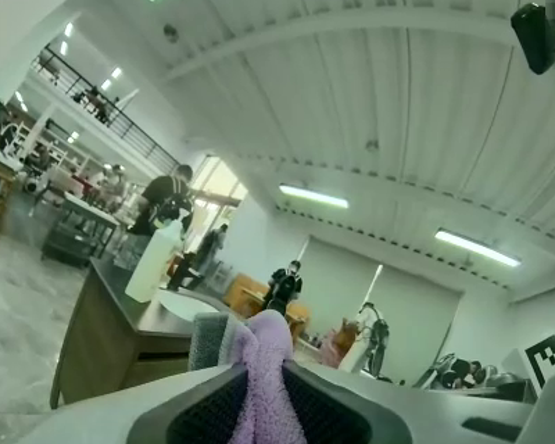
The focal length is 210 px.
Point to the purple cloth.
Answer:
(271, 425)

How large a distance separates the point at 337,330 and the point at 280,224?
2.916 meters

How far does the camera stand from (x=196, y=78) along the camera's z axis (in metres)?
2.652

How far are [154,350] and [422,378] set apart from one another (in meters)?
3.900

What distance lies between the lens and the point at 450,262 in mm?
3564

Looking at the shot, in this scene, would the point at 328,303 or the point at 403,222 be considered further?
the point at 328,303

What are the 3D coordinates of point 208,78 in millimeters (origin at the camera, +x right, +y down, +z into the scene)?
(-880, -1985, 2576)

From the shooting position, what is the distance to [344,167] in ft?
10.007

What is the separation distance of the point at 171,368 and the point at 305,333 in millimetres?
4305

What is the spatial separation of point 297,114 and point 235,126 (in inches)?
49.66

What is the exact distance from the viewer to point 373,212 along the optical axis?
367.6cm

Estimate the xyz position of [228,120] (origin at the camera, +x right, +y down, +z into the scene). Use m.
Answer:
(-0.767, -1.676, 3.283)

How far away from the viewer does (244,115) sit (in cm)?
304.9

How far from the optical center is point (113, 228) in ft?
7.310

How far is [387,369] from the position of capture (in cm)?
340.8

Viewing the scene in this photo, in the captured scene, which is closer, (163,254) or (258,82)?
(163,254)

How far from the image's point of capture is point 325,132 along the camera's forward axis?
8.685ft

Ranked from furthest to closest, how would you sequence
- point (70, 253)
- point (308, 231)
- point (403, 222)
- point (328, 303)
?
point (308, 231) > point (328, 303) > point (403, 222) > point (70, 253)
